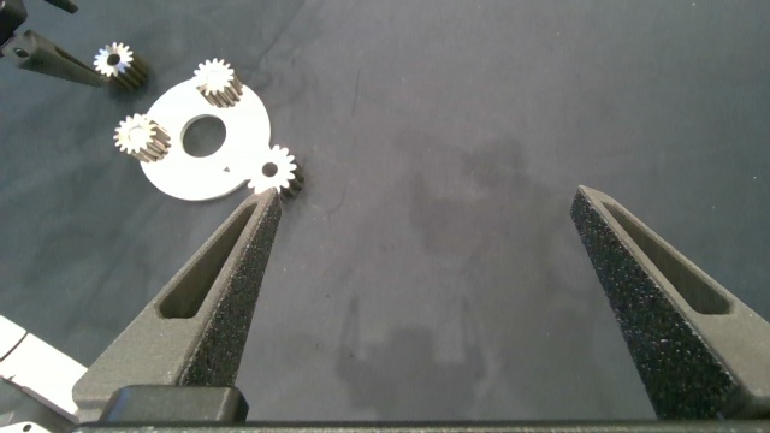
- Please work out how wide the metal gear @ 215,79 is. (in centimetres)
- Close to 3.9 cm.
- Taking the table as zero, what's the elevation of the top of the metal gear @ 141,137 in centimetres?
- It reaches 3.8 cm.
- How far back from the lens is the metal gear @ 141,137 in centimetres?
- Depth: 38.1 cm.
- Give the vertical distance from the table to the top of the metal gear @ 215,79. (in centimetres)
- Its top is 3.7 cm up.
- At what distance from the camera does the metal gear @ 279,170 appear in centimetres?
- That's 38.0 cm.
